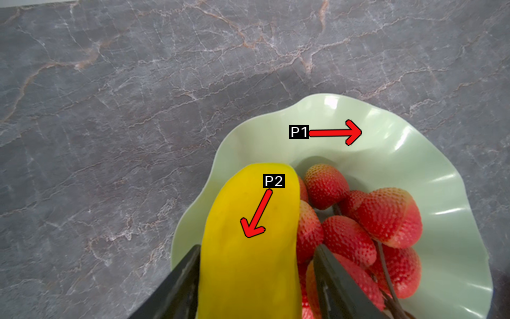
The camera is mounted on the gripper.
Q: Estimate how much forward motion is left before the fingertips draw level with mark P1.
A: roughly 8.4 centimetres
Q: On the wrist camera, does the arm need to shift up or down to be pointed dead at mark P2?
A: up
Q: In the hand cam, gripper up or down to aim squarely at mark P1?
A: up
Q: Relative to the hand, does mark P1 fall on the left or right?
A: right
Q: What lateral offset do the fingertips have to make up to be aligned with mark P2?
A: 0.4 centimetres left
